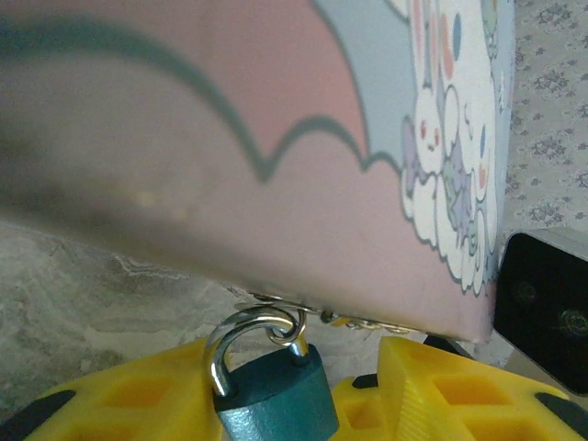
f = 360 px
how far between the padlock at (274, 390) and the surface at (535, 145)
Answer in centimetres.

The distance is about 68.3 cm.

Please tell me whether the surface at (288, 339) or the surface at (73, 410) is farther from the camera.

The surface at (288, 339) is more distant.

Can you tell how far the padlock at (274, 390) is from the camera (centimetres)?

About 7.3 cm from the camera.

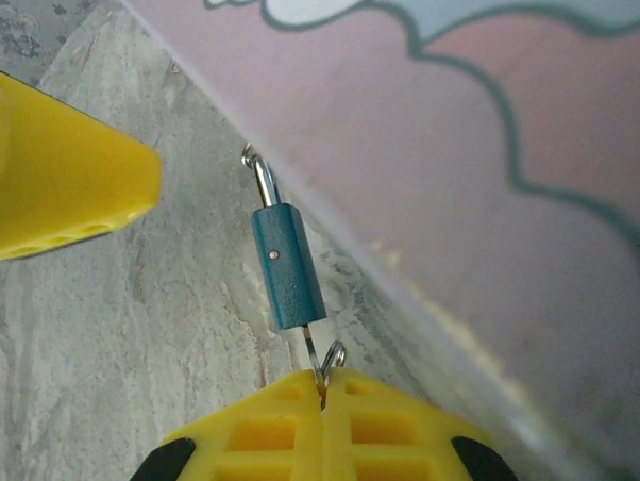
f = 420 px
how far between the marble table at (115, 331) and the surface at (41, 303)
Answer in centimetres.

The distance is about 8.8 cm.

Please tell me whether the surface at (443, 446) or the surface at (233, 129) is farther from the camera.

The surface at (233, 129) is more distant.

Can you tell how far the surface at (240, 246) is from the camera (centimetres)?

About 15.0 cm from the camera.

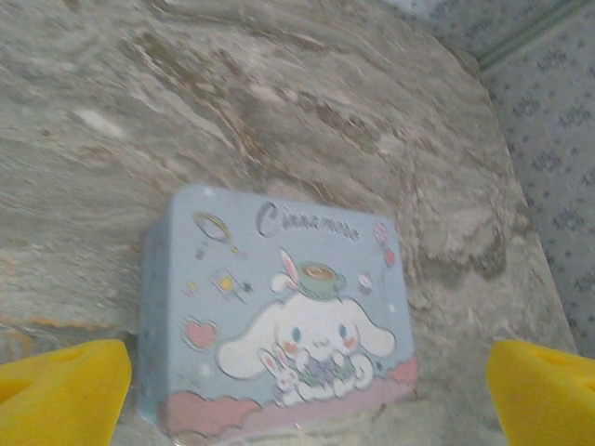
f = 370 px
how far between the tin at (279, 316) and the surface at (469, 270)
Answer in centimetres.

The distance is about 35.2 cm.

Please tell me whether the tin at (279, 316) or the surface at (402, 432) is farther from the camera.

The surface at (402, 432) is more distant.

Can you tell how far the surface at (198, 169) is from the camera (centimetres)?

About 28.4 cm from the camera.

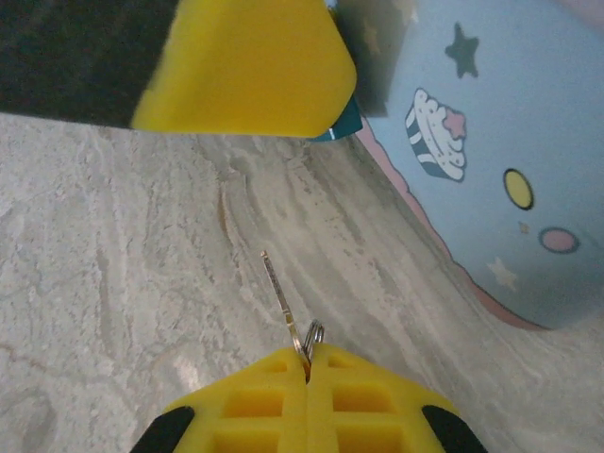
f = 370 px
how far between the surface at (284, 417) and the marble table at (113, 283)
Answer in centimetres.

The distance is about 11.0 cm.

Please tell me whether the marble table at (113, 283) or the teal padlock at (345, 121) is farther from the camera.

The marble table is more distant.

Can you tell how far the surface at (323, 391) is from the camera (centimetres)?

About 7.0 cm from the camera.

